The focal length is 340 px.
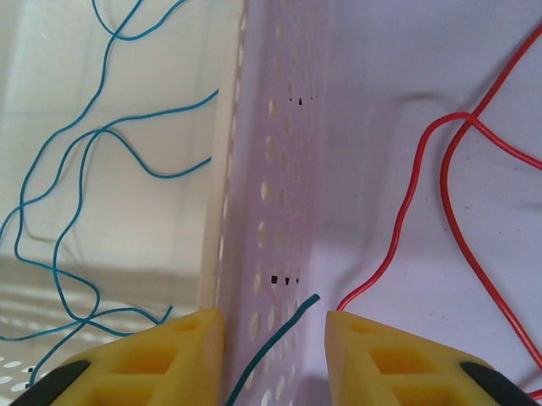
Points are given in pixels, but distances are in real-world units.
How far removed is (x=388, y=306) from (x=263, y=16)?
13.1 cm

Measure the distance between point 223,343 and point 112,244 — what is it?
0.482 feet

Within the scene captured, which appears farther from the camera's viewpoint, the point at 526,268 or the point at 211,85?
the point at 211,85

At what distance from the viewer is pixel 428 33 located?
0.17 metres

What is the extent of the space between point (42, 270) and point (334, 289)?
19.7 cm

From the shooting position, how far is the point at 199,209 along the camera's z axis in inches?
7.65

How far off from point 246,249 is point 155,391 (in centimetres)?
4.8

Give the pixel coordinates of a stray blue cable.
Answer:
(279, 335)

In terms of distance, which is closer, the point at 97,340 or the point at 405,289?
the point at 405,289

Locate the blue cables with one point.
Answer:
[102, 130]

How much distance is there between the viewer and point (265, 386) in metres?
0.12

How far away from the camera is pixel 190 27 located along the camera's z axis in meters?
0.22

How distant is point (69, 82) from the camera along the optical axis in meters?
0.25

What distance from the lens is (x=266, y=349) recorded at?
0.367 feet

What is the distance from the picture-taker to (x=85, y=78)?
24.3 cm

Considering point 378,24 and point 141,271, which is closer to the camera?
point 378,24

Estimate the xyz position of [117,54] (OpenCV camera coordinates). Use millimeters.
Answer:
(-108, -107, 236)

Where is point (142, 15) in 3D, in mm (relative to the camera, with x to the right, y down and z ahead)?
(-89, -133, 234)

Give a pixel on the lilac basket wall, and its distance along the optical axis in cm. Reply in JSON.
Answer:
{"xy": [271, 169], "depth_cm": 12.0}

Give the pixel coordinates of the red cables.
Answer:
(445,195)

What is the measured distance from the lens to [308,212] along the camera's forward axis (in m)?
0.16
